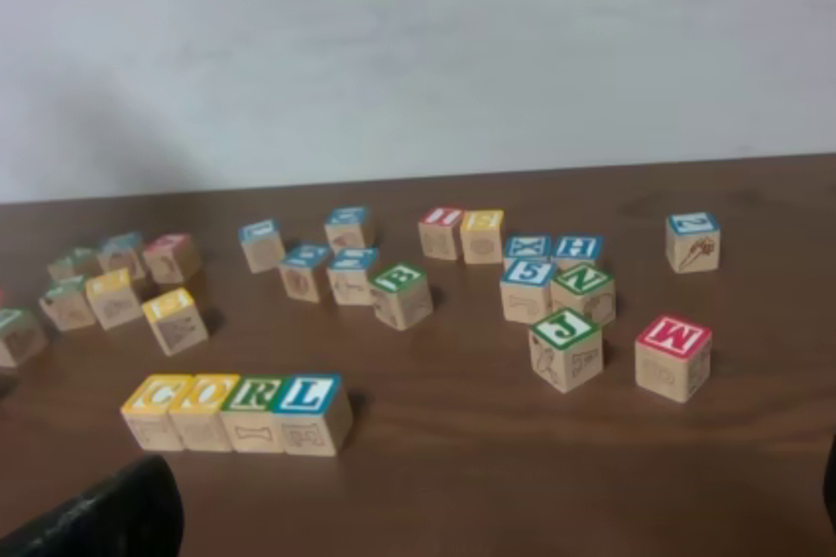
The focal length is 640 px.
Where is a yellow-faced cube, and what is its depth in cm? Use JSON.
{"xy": [482, 221], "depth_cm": 47.9}
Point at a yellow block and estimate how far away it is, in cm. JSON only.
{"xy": [164, 386], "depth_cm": 35.9}
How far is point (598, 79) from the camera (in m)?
0.57
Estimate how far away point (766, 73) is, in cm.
54.6
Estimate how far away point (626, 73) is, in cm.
56.5
